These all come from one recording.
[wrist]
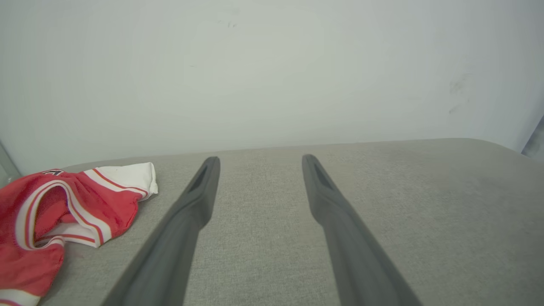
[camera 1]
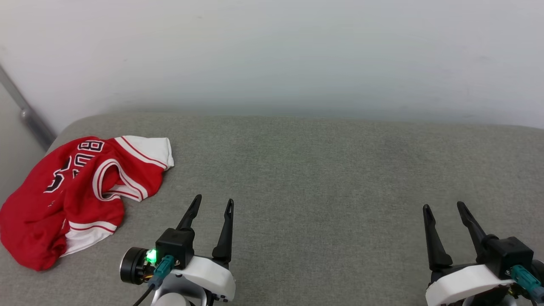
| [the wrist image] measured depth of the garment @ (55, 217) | 9.0 in |
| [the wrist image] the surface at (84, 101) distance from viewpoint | 20.6 in |
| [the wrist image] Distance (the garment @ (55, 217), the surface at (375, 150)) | 21.3 in |
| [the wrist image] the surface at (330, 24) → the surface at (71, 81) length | 26.6 in |
